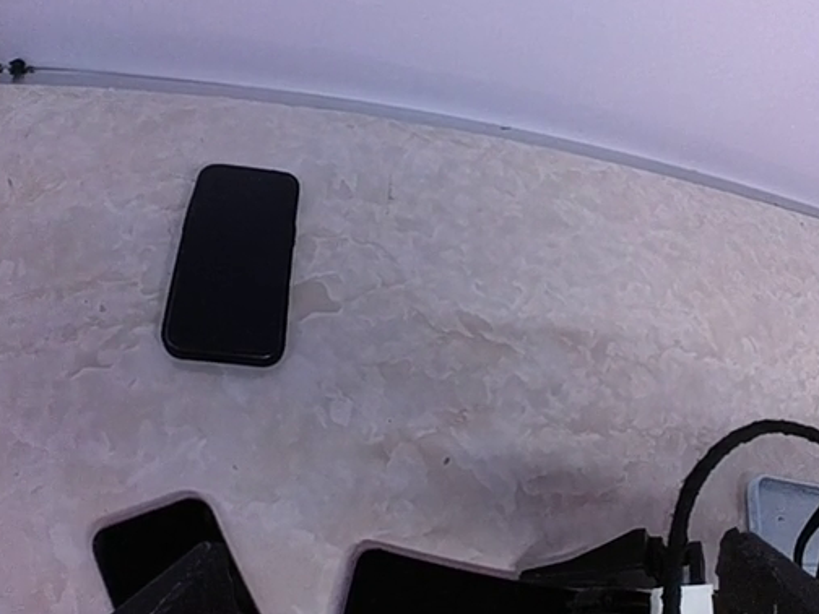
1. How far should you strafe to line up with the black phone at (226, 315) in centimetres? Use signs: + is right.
-14.5
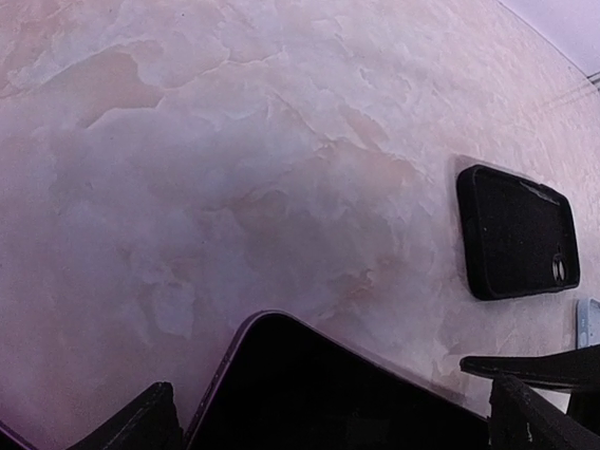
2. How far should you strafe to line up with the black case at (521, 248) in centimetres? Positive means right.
11.9
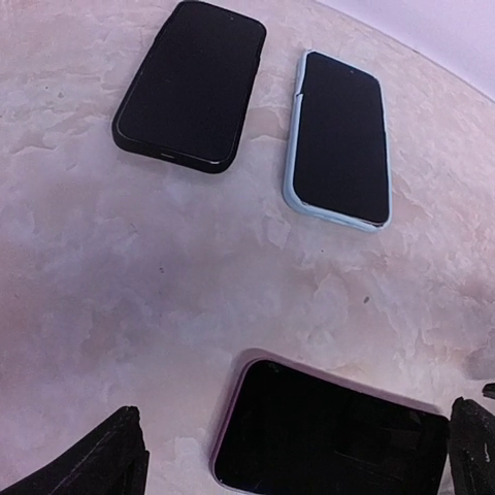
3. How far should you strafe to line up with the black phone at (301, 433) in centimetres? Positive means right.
0.4
